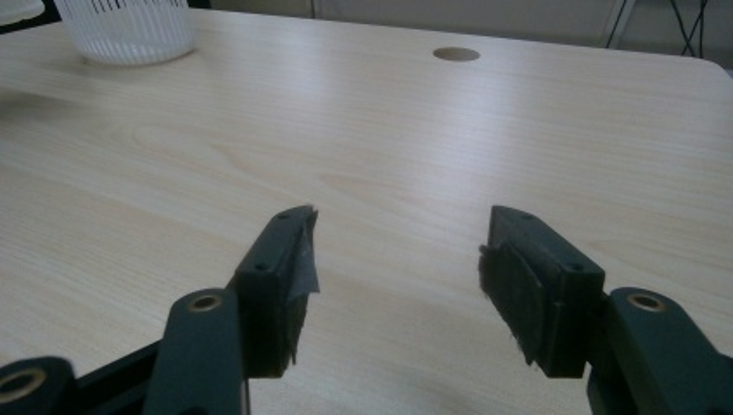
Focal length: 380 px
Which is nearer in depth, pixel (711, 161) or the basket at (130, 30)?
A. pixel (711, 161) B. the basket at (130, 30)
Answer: A.
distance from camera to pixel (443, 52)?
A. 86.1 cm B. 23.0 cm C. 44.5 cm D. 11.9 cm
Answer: C.
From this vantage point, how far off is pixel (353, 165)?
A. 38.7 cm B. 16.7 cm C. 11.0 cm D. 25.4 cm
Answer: D.
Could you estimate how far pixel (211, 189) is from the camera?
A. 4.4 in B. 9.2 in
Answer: B.
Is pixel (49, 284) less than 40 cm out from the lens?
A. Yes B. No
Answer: A.
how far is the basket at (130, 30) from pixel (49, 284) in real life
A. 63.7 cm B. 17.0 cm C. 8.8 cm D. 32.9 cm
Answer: D.
